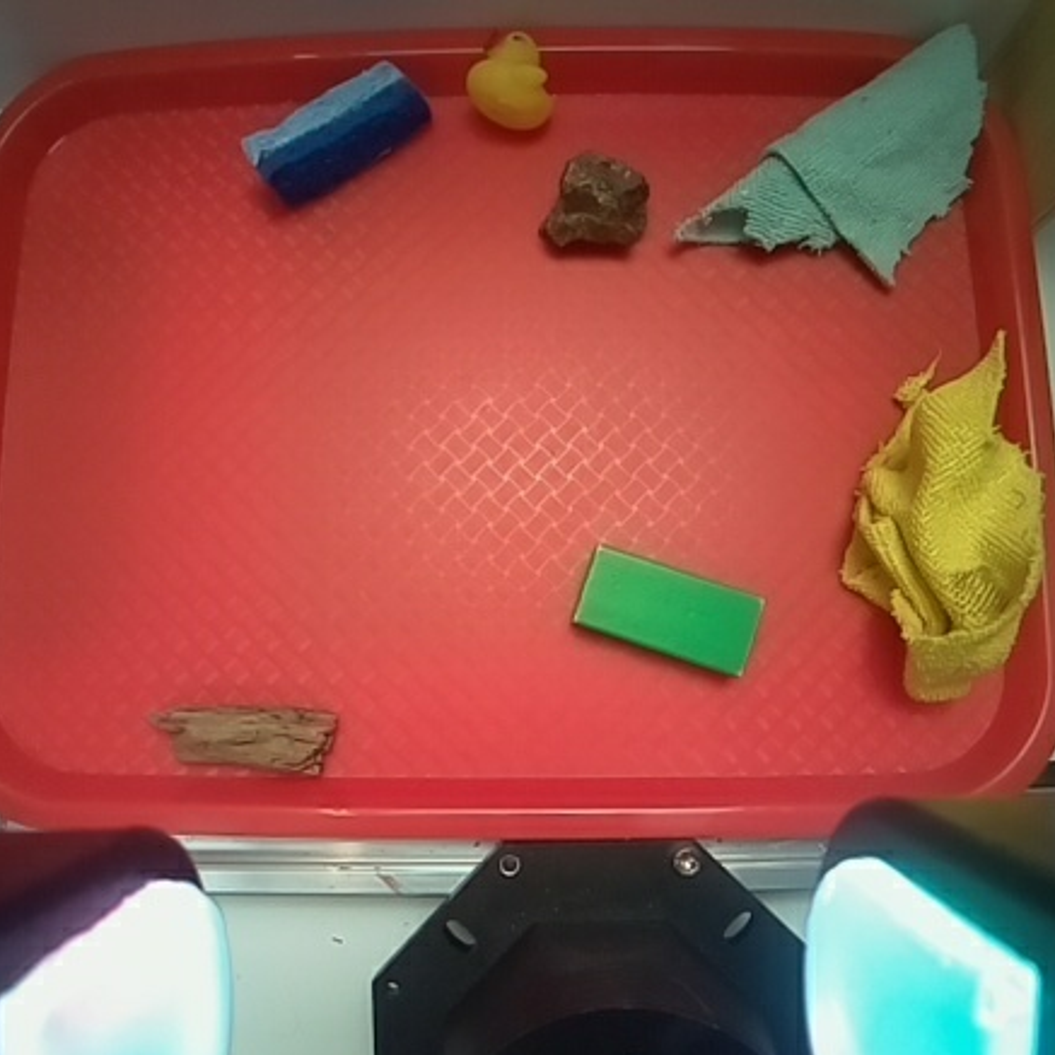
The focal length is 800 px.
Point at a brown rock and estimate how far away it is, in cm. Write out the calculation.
Position in the image: (595, 203)
Endpoints: (559, 193), (645, 226)
Span in the image = sqrt((645 - 559)^2 + (226 - 193)^2) = 92 px
True span: about 3.5 cm
Depth = focal length * true span / span in the image = 800 * 3.5 / 92 = 30.4 cm
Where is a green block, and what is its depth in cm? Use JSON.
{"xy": [669, 609], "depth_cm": 28.4}
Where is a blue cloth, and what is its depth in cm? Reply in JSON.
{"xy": [846, 165], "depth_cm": 28.6}
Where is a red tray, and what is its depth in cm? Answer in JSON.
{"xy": [476, 785], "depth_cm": 28.8}
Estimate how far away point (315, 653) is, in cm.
29.7
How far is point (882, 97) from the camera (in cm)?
28.5
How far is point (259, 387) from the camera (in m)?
0.308
